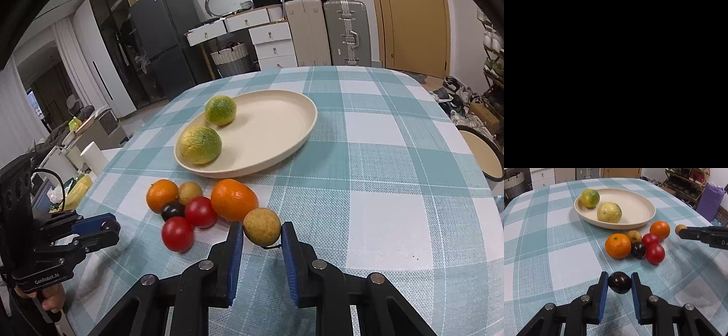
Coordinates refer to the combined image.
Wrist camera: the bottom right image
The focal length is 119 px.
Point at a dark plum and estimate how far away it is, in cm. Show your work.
Position in the image: (619, 282)
Edge pixels: (610, 274), (629, 290)
Span in pixels = √((629 - 610)² + (290 - 274)²) = 25 px
True span ≈ 2.5 cm
Distance = focal length · true span / span in pixels = 119 · 2.5 / 25 = 11.9 cm
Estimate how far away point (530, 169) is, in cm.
111.9
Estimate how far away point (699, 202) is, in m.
1.437
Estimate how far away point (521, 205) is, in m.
0.329
